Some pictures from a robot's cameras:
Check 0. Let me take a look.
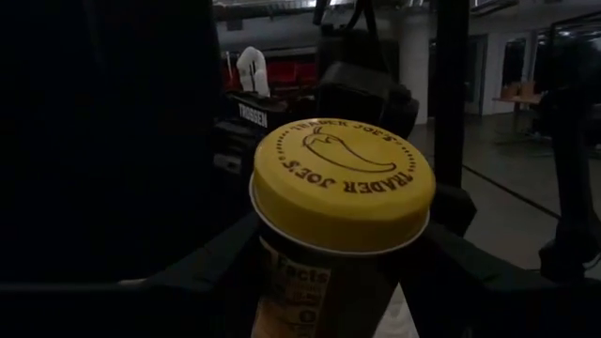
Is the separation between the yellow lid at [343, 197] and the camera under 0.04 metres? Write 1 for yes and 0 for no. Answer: 0
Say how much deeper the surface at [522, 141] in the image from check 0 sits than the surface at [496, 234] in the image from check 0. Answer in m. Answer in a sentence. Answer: Taking the surface at [496, 234] in the image from check 0 as the reference, the surface at [522, 141] in the image from check 0 is farther away by 1.840 metres.
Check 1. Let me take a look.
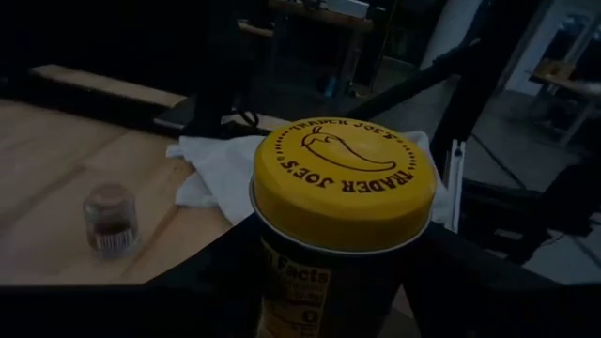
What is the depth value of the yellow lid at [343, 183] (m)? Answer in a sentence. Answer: The yellow lid at [343, 183] appears at a camera distance of 0.068 metres.
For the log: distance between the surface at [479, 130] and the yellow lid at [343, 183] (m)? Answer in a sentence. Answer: A string stretched from the surface at [479, 130] to the yellow lid at [343, 183] would measure 3.716 metres.
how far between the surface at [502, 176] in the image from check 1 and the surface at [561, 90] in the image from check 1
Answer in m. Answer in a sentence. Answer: The direct distance between the surface at [502, 176] in the image from check 1 and the surface at [561, 90] in the image from check 1 works out to 1.963 metres.
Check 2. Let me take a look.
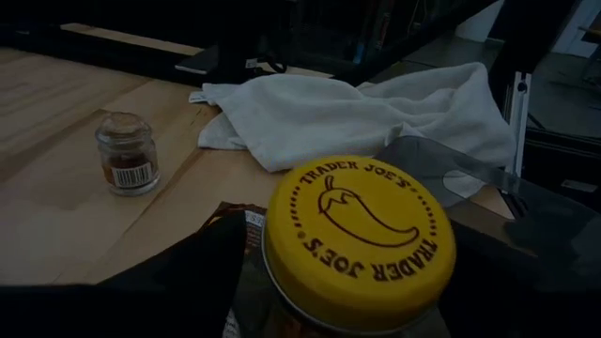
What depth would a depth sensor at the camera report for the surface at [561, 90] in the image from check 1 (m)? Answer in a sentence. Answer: Seen from the camera, the surface at [561, 90] in the image from check 1 lies at a depth of 3.424 metres.
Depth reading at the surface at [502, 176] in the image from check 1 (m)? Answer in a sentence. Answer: The surface at [502, 176] in the image from check 1 has a depth from the camera of 2.385 metres.
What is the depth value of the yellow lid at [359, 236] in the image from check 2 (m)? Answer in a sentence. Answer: Looking through the camera, the yellow lid at [359, 236] in the image from check 2 is about 0.073 metres away.
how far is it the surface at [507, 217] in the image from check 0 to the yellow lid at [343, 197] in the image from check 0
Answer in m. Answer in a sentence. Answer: Taking depth into account, the surface at [507, 217] in the image from check 0 and the yellow lid at [343, 197] in the image from check 0 are 2.728 metres apart.
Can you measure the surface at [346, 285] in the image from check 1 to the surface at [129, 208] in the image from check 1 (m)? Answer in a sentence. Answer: The 3D distance between the surface at [346, 285] in the image from check 1 and the surface at [129, 208] in the image from check 1 comes to 0.260 metres.
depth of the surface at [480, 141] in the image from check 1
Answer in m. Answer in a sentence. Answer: The distance from the camera to the surface at [480, 141] in the image from check 1 comes out to 2.968 metres.
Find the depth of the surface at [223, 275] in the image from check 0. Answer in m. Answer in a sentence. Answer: The distance between the lens and the surface at [223, 275] in the image from check 0 is 0.061 metres.
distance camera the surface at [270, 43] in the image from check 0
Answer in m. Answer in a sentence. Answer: From where the picture was taken, the surface at [270, 43] in the image from check 0 is about 4.291 metres away.
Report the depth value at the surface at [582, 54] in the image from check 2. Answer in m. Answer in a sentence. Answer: From the lens, the surface at [582, 54] in the image from check 2 is about 3.515 metres away.
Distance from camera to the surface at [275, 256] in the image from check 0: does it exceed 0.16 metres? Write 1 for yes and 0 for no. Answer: 0
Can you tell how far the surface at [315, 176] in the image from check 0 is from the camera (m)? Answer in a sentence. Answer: From the lens, the surface at [315, 176] in the image from check 0 is about 0.071 metres away.
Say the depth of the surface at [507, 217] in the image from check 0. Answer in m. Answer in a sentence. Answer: The camera is separated from the surface at [507, 217] in the image from check 0 by 2.287 metres.
